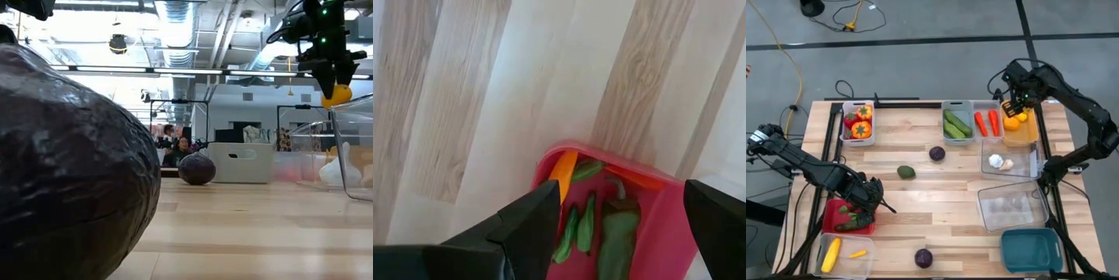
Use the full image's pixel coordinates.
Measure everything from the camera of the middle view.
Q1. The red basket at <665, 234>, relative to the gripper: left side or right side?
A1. right

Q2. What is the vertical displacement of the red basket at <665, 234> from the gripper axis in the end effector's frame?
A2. down by 8.7 centimetres

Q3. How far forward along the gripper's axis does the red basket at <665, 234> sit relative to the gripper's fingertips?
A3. approximately 8.3 centimetres

